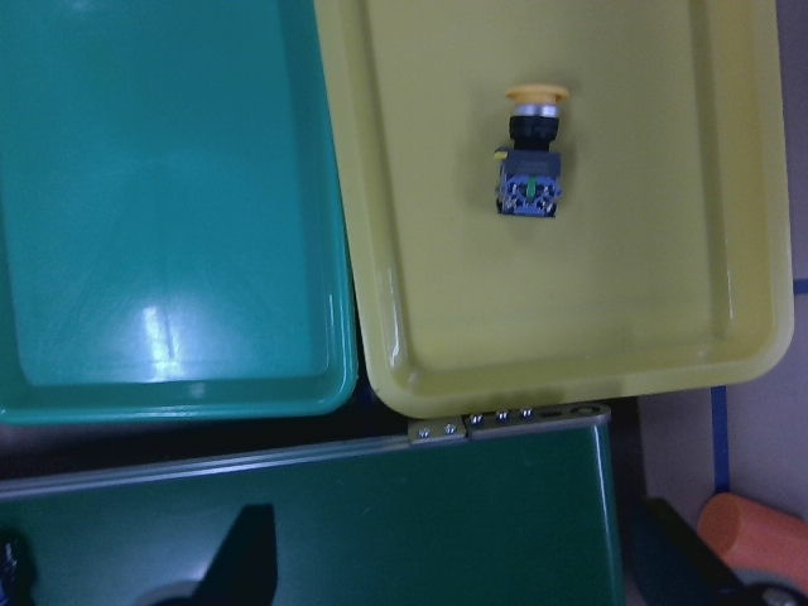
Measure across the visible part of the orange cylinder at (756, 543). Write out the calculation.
Actual size ≈ 4.1 cm
Opposite edges: (748, 569), (769, 508)
Size in the image = √((769 − 748)² + (569 − 508)²) = 65 px
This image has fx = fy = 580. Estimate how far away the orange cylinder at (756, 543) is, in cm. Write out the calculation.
Distance = focal length × actual size ÷ size in the image = 580 × 4.1 ÷ 65 = 36.6 cm
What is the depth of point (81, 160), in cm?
37.9
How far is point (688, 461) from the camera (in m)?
0.396
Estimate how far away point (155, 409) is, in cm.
37.4
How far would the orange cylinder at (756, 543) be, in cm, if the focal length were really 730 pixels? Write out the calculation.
Distance = focal length × actual size ÷ size in the image = 730 × 4.1 ÷ 65 = 46.0 cm
